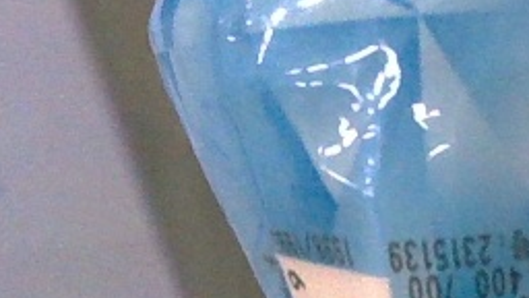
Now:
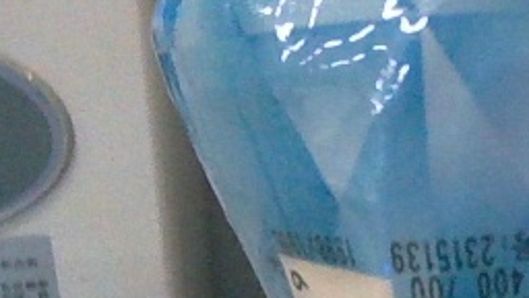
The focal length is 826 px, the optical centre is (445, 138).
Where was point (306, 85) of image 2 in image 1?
moved
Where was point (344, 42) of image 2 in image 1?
moved
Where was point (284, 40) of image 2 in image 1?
moved
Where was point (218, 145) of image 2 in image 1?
moved
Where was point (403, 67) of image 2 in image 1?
moved
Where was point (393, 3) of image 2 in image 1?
moved
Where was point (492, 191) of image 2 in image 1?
moved
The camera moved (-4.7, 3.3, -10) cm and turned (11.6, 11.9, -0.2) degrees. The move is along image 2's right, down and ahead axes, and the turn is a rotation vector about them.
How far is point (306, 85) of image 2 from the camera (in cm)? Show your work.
In image 1: it moved, so can't triangulate
Depth ≈ 6.1 cm
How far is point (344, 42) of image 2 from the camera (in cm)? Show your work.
In image 1: it moved, so can't triangulate
Depth ≈ 6.0 cm
